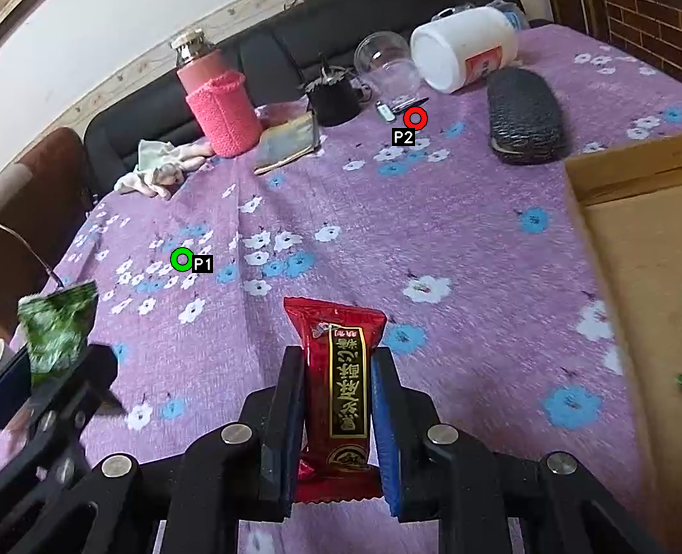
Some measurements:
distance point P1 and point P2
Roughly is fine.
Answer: About 287mm
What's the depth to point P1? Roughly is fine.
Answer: About 377mm
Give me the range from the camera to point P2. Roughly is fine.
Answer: About 397mm
